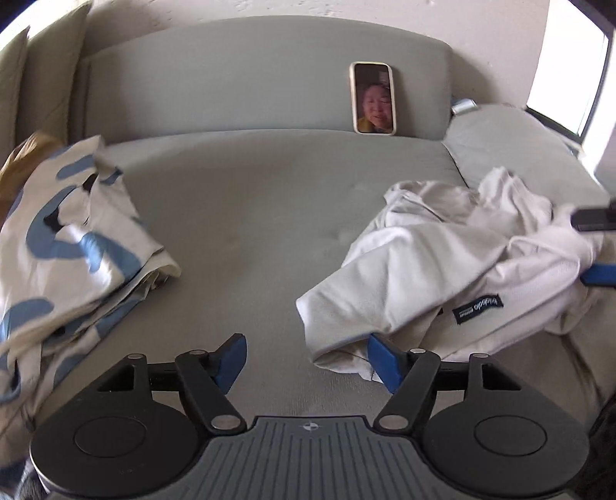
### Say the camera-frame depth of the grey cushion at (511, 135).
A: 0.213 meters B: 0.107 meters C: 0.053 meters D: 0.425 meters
D

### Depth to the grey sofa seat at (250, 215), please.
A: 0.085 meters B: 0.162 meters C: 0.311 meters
C

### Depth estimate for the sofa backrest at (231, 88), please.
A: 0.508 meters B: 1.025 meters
A

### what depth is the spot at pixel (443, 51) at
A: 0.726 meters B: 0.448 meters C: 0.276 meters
B

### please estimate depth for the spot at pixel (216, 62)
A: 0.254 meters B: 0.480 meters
B

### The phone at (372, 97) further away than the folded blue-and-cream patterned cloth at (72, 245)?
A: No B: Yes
B

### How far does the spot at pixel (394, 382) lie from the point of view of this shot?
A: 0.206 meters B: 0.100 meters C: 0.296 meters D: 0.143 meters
B

